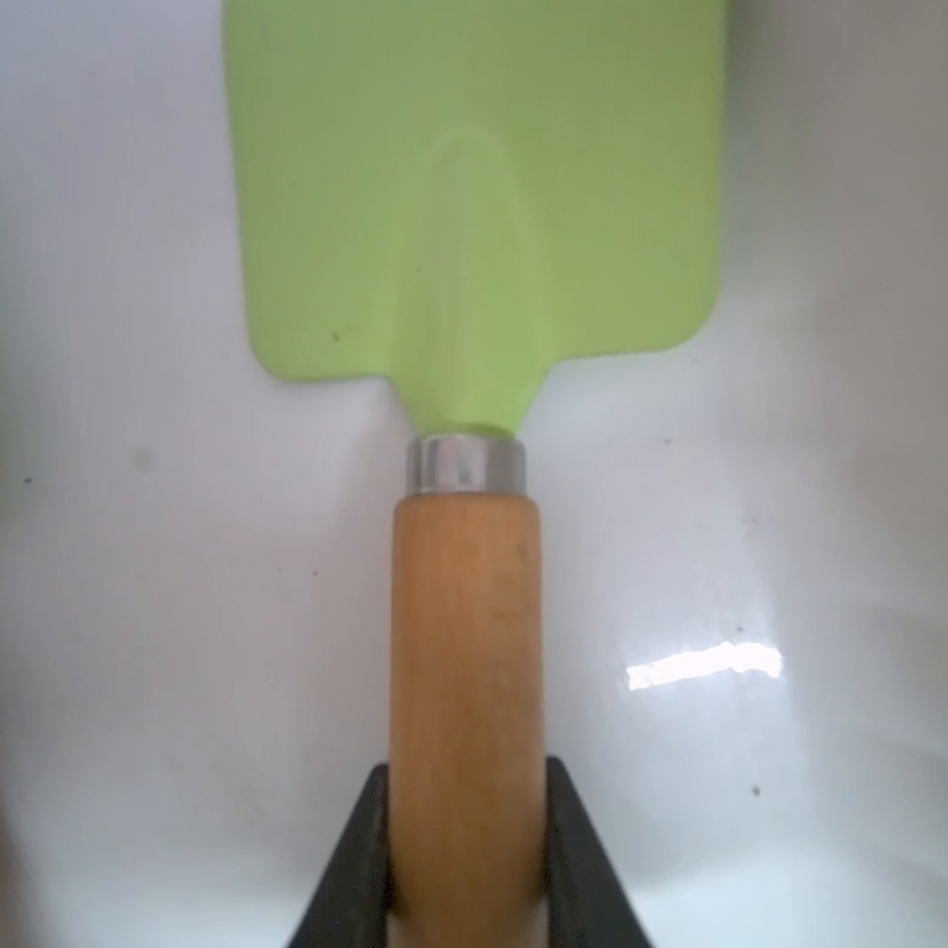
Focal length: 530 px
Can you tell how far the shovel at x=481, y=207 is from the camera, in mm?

78

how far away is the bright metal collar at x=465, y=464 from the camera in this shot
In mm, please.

77

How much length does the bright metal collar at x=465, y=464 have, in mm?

18

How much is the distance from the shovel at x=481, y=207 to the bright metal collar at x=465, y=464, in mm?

35

